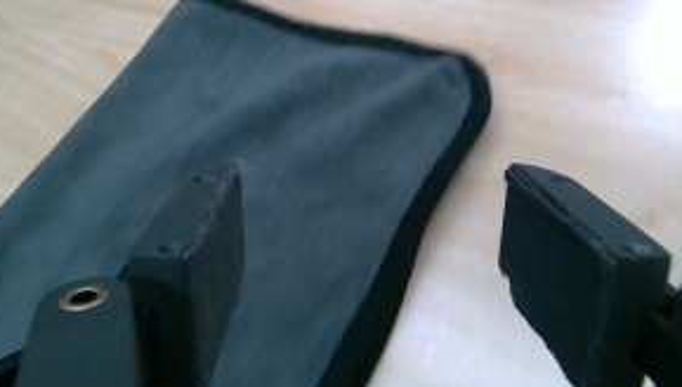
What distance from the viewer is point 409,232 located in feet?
0.671

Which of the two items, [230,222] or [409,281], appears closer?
[230,222]

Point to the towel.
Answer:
(223, 159)

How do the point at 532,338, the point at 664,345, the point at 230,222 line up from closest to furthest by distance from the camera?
the point at 664,345, the point at 230,222, the point at 532,338

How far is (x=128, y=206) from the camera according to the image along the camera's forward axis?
0.235m

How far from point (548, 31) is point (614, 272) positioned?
0.698 feet

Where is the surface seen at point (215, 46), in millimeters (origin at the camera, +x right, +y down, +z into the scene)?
(-71, -83, 284)

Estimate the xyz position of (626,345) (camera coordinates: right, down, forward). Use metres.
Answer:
(0.040, 0.021, 0.073)

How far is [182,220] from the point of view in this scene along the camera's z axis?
0.080m

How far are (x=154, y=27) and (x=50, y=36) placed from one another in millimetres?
78

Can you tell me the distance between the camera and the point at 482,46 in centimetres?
25.4

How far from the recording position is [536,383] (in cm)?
16.8

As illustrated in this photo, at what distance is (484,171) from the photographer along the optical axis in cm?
21.5

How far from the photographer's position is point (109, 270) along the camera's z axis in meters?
0.219

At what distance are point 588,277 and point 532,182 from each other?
0.022m

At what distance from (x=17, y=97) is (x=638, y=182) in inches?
13.03

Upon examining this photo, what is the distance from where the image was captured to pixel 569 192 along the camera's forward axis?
8.6 cm

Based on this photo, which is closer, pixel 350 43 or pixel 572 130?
pixel 572 130
